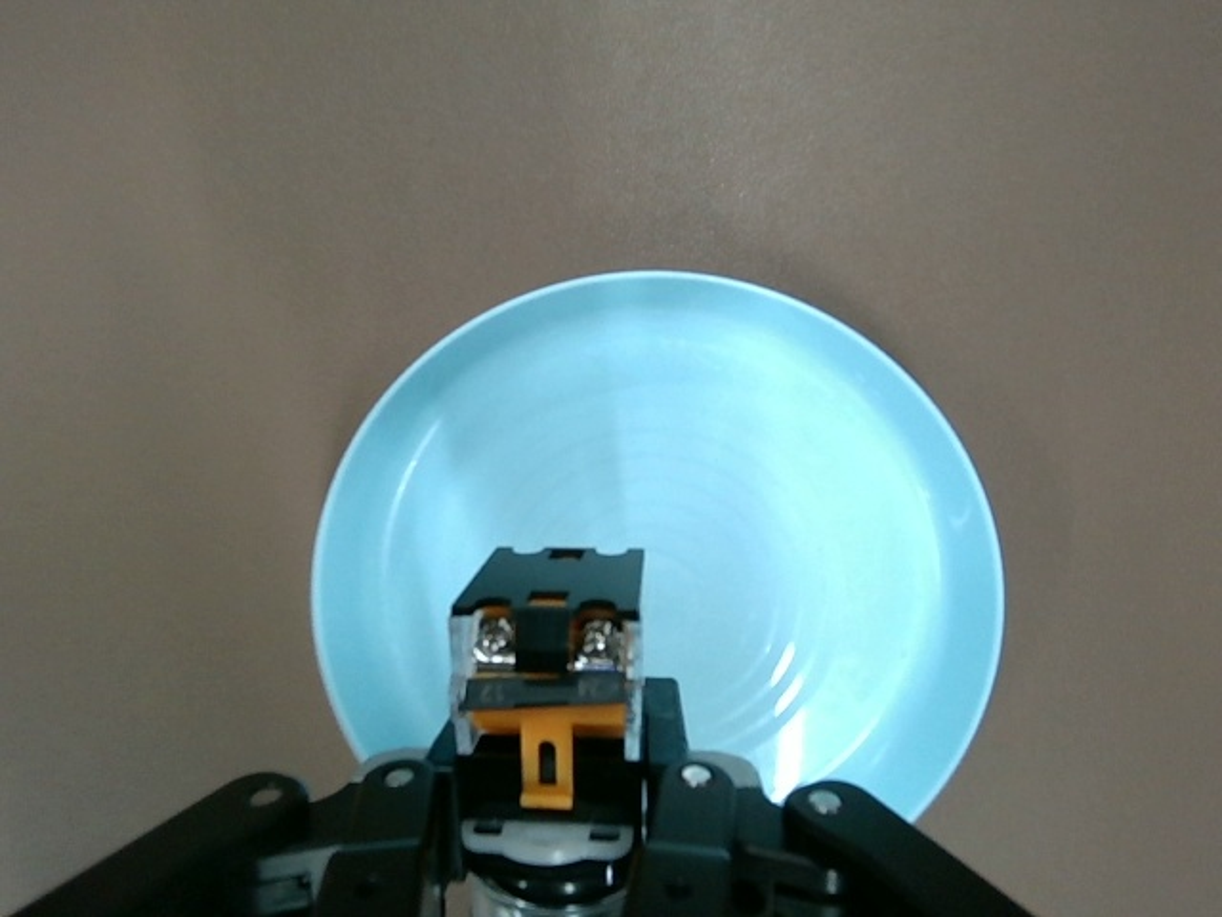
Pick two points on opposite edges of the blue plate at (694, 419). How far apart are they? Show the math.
Physical span ~ 17.7 cm
Edges: (329, 492), (999, 567)
Span in pixels = sqrt((999 - 329)**2 + (567 - 492)**2) = 674 px
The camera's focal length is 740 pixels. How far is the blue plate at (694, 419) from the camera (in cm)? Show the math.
Depth = focal length * physical span / span in pixels = 740 * 17.7 / 674 = 19.4 cm
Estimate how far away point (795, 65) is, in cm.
19.0
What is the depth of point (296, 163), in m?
0.199
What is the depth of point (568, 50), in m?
0.191
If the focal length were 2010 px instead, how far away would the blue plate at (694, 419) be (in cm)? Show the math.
Depth = focal length * physical span / span in pixels = 2010 * 17.7 / 674 = 52.8 cm
